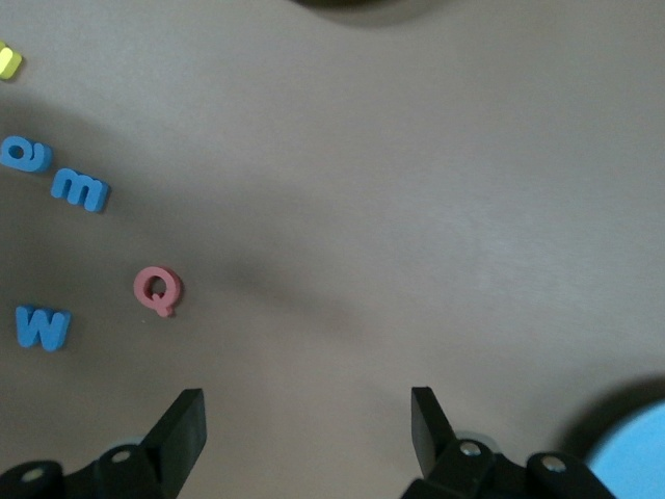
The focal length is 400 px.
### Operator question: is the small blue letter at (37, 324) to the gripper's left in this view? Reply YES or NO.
YES.

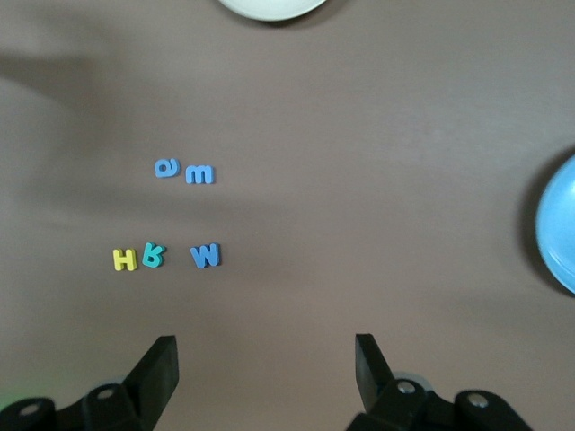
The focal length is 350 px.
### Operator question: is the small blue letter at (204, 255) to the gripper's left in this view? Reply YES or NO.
YES.

